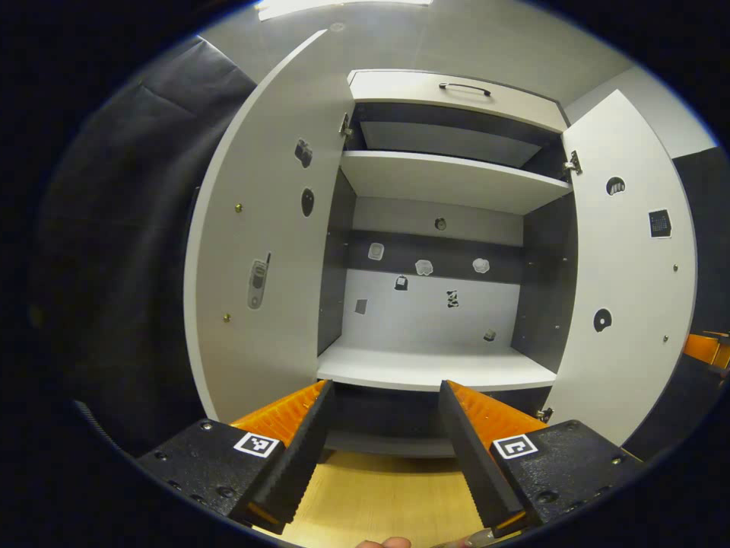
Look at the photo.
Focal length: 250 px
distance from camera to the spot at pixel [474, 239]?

585 millimeters.

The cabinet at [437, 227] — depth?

603 millimeters.

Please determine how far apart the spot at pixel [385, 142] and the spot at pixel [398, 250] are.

344 millimeters.

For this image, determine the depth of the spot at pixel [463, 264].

591 millimeters.

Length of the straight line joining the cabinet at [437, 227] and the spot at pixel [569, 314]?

402 millimeters.

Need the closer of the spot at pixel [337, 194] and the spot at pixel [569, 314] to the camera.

The spot at pixel [569, 314].

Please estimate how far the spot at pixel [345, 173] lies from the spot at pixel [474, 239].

374 millimeters.

